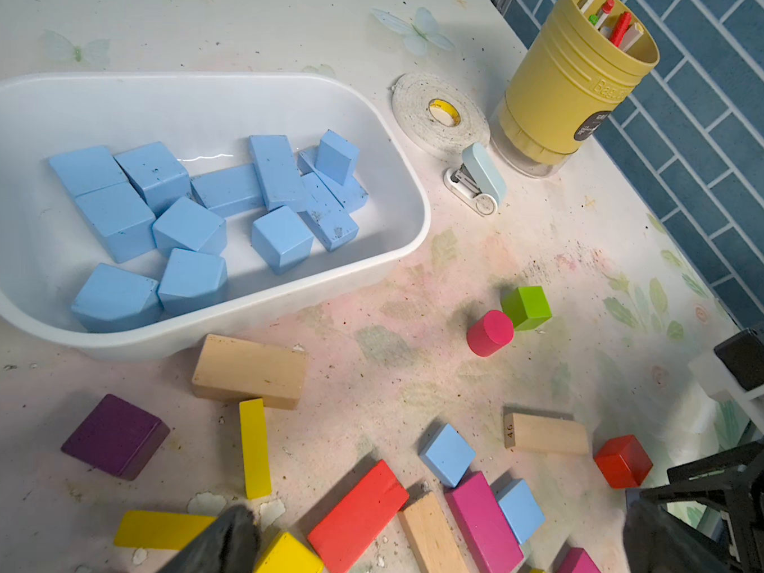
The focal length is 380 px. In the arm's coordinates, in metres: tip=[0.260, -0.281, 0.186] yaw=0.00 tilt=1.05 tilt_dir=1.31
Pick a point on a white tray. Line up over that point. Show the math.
White tray: pixel (28, 118)
Where the gripper would land: (323, 518)
Gap right in the image: about -0.196 m
Gap up in the image: about 0.183 m
Image right, in the arm's axes = (cos(yaw), sin(yaw)) = (cos(0.00), sin(0.00)) = (1.000, 0.000)
Image up, in the arm's axes = (-sin(yaw), cos(yaw)) = (0.000, 1.000)
Move = gap right * image right + gap up * image up = -0.196 * (1.000, 0.000) + 0.183 * (0.000, 1.000) = (-0.196, 0.183) m
Target = tip + move = (0.260, -0.281) + (-0.196, 0.183) = (0.064, -0.098) m
Distance to move = sqrt((-0.196)^2 + 0.183^2) = 0.268 m
Lined up before moving (within 0.02 m)? 0.268 >= 0.02, so no
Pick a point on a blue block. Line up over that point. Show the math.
Blue block: pixel (118, 216)
Where the gripper would land: (323, 518)
Gap right in the image: about -0.146 m
Gap up in the image: about 0.148 m
Image right, in the arm's axes = (cos(yaw), sin(yaw)) = (cos(0.00), sin(0.00)) = (1.000, 0.000)
Image up, in the arm's axes = (-sin(yaw), cos(yaw)) = (0.000, 1.000)
Move = gap right * image right + gap up * image up = -0.146 * (1.000, 0.000) + 0.148 * (0.000, 1.000) = (-0.146, 0.148) m
Target = tip + move = (0.260, -0.281) + (-0.146, 0.148) = (0.114, -0.133) m
Distance to move = sqrt((-0.146)^2 + 0.148^2) = 0.208 m
Lined up before moving (within 0.02 m)? 0.208 >= 0.02, so no
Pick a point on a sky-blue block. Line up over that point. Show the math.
Sky-blue block: pixel (448, 455)
Where the gripper would land: (323, 518)
Gap right in the image: about 0.081 m
Gap up in the image: about 0.037 m
Image right, in the arm's axes = (cos(yaw), sin(yaw)) = (cos(0.00), sin(0.00)) = (1.000, 0.000)
Image up, in the arm's axes = (-sin(yaw), cos(yaw)) = (0.000, 1.000)
Move = gap right * image right + gap up * image up = 0.081 * (1.000, 0.000) + 0.037 * (0.000, 1.000) = (0.081, 0.037) m
Target = tip + move = (0.260, -0.281) + (0.081, 0.037) = (0.341, -0.244) m
Distance to move = sqrt(0.081^2 + 0.037^2) = 0.089 m
Lined up before moving (within 0.02 m)? 0.089 >= 0.02, so no
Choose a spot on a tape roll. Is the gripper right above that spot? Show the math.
Tape roll: pixel (440, 118)
Where the gripper would land: (323, 518)
Gap right in the image: about 0.079 m
Gap up in the image: about 0.386 m
Image right, in the arm's axes = (cos(yaw), sin(yaw)) = (cos(0.00), sin(0.00)) = (1.000, 0.000)
Image up, in the arm's axes = (-sin(yaw), cos(yaw)) = (0.000, 1.000)
Move = gap right * image right + gap up * image up = 0.079 * (1.000, 0.000) + 0.386 * (0.000, 1.000) = (0.079, 0.386) m
Target = tip + move = (0.260, -0.281) + (0.079, 0.386) = (0.339, 0.105) m
Distance to move = sqrt(0.079^2 + 0.386^2) = 0.394 m
Lined up (within 0.02 m)? 0.394 >= 0.02, so no
